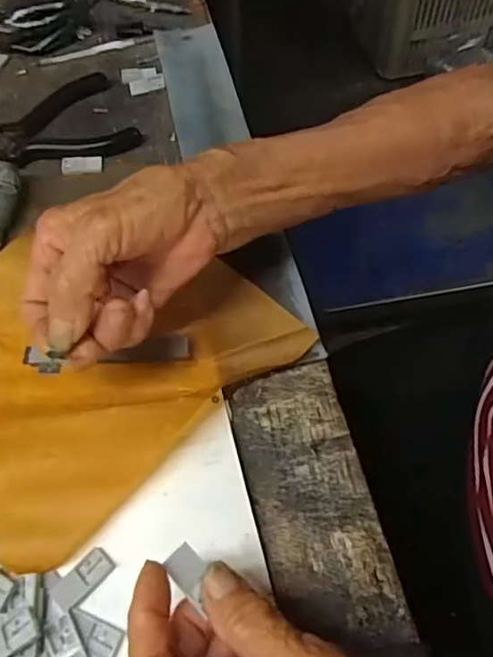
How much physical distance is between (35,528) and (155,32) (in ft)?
1.40

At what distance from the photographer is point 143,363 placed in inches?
13.24

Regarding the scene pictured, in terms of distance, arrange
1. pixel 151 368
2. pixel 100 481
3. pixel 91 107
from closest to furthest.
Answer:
1. pixel 100 481
2. pixel 151 368
3. pixel 91 107

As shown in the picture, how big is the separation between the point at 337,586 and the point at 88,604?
11.3 cm

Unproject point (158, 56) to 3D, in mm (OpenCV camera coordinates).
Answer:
(-78, -233, 492)

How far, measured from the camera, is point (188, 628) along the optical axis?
22.9cm

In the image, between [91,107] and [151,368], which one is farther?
[91,107]

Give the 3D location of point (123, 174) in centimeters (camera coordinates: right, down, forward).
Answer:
(-9.4, -11.6, 43.4)

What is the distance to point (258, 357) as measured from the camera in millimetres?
327

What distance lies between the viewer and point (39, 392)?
0.33 m

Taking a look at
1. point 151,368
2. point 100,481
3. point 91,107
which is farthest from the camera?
point 91,107

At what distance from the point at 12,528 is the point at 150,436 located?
0.07 metres

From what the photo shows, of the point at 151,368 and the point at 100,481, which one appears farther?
the point at 151,368

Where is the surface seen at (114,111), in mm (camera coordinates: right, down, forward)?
(-110, -177, 467)

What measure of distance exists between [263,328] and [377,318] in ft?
2.52

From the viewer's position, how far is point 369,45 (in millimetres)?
1423

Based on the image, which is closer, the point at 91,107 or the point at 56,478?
the point at 56,478

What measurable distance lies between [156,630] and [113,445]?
101 mm

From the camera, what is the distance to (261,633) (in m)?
0.20

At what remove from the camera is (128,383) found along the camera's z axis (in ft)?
1.09

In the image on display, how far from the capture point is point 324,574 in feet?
0.92

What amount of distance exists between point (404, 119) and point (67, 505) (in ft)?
0.87

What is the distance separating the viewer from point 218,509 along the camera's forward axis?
0.941ft
